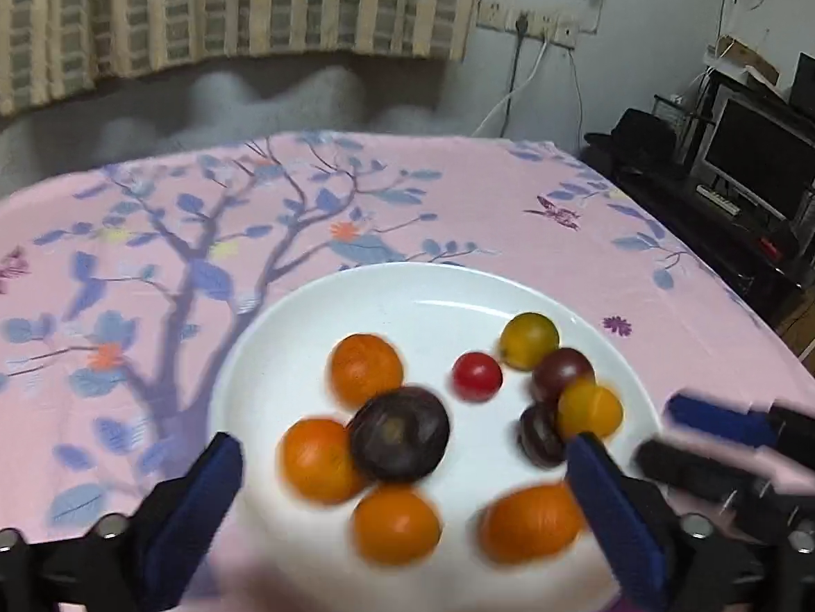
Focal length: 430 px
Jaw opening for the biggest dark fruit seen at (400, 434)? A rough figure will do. 4 centimeters
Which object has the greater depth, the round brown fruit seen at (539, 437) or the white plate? the white plate
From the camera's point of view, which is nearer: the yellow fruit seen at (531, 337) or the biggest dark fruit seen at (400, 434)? the biggest dark fruit
